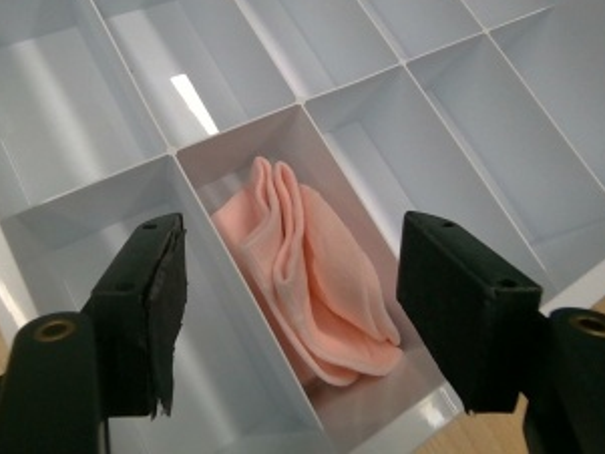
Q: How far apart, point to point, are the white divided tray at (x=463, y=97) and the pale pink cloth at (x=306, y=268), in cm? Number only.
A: 15.4
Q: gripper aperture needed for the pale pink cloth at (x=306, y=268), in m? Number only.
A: 0.042
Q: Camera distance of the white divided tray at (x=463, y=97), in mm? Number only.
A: 248
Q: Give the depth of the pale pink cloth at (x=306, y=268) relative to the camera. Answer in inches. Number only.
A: 6.6
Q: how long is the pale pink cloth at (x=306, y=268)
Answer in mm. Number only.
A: 95
